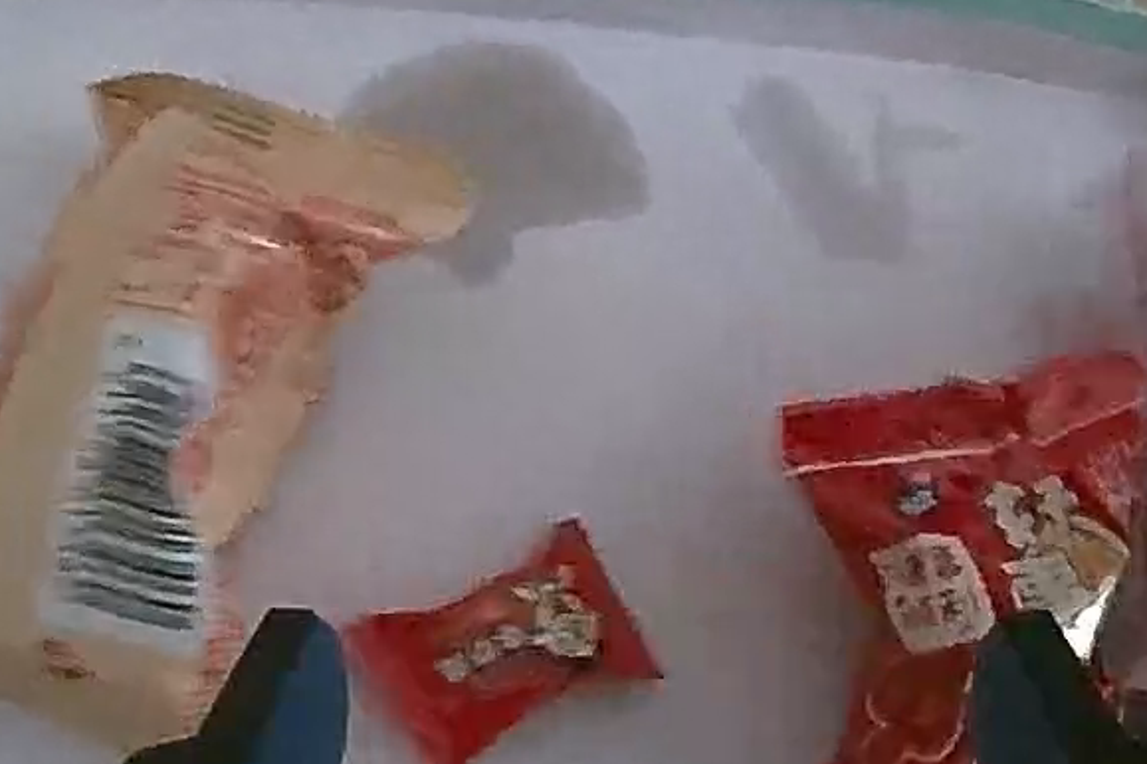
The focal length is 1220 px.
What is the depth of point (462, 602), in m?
0.18
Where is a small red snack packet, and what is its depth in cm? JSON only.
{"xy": [462, 671], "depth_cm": 17.6}
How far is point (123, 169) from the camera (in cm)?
15.9
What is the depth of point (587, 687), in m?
0.19
